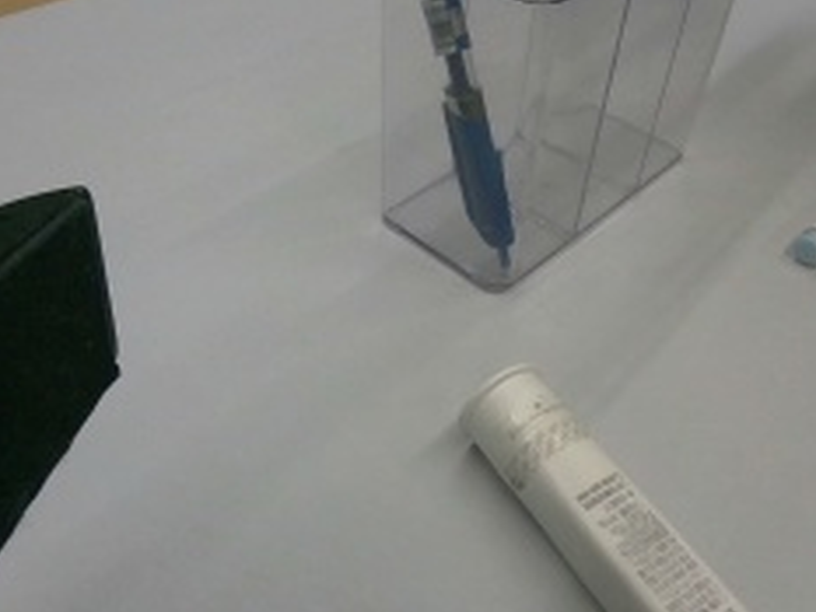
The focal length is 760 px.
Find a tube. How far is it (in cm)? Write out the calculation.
Position in the image: (611, 526)
Endpoints: (578, 579), (656, 510)
Size in pixels = sqrt((656 - 578)^2 + (579 - 510)^2) = 104 px
Actual size: about 2.4 cm
Distance = focal length * actual size / size in pixels = 760 * 2.4 / 104 = 17.5 cm
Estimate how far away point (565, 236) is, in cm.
27.2
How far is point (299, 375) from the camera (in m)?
0.229
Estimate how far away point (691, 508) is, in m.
0.200
